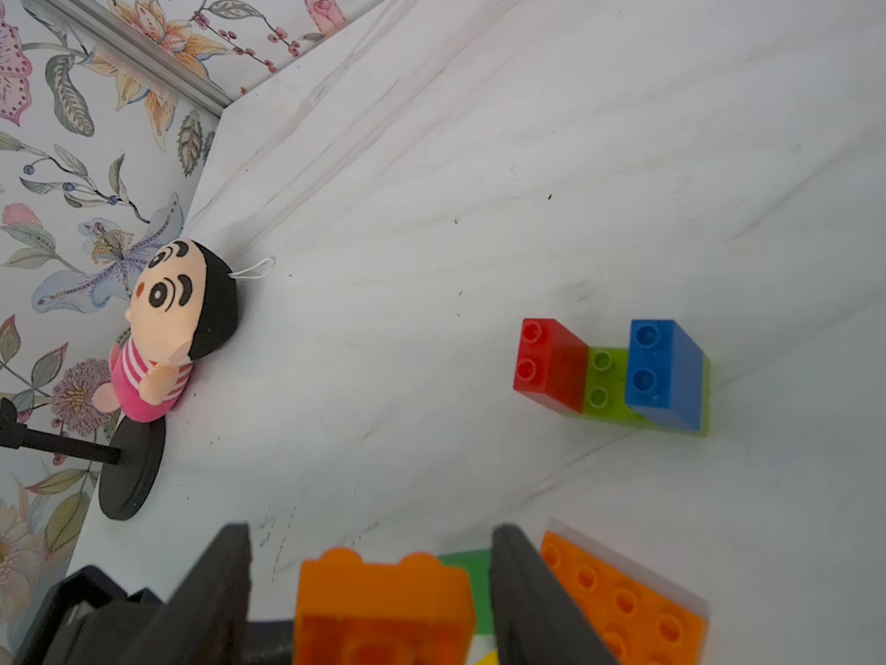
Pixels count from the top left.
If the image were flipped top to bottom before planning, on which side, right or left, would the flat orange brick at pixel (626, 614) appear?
right
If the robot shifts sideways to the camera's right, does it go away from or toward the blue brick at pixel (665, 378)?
toward
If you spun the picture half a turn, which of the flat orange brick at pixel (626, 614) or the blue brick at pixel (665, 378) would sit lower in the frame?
the blue brick
